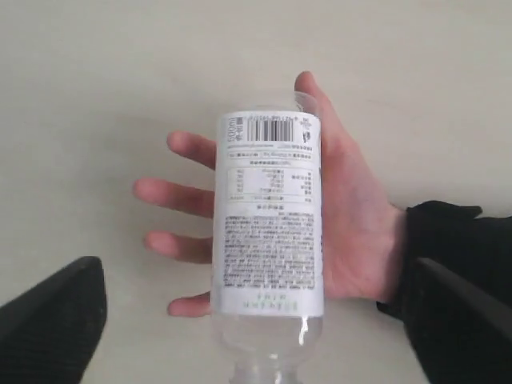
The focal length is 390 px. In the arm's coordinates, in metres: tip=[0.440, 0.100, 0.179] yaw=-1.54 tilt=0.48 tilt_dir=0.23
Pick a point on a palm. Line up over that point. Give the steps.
Palm: pixel (356, 233)
Going straight down, the gripper lands at: (261, 266)
Error right in the image ~ 0.048 m
Error up in the image ~ 0.013 m
Image right, in the arm's axes = (cos(yaw), sin(yaw)) = (cos(-1.54), sin(-1.54)) = (0.031, -1.000)
Image up, in the arm's axes = (-sin(yaw), cos(yaw)) = (1.000, 0.031)
Move = error right * image right + error up * image up = 0.048 * (0.031, -1.000) + 0.013 * (1.000, 0.031) = (0.014, -0.048) m
Target = tip + move = (0.440, 0.100) + (0.014, -0.048) = (0.454, 0.052) m
Length of the move = sqrt(0.014**2 + (-0.048)**2) = 0.050 m
Lined up before moving (within 0.02 m)? 0.050 >= 0.02, so no
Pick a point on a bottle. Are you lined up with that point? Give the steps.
Bottle: pixel (270, 225)
Going straight down, the gripper lands at: (261, 266)
Error right in the image ~ 0.004 m
Error up in the image ~ 0.017 m
Image right, in the arm's axes = (cos(yaw), sin(yaw)) = (cos(-1.54), sin(-1.54)) = (0.031, -1.000)
Image up, in the arm's axes = (-sin(yaw), cos(yaw)) = (1.000, 0.031)
Move = error right * image right + error up * image up = 0.004 * (0.031, -1.000) + 0.017 * (1.000, 0.031) = (0.017, -0.003) m
Target = tip + move = (0.440, 0.100) + (0.017, -0.003) = (0.457, 0.097) m
Length of the move = sqrt(0.017**2 + (-0.003)**2) = 0.017 m
Lined up (within 0.02 m)? 0.017 < 0.02, so yes
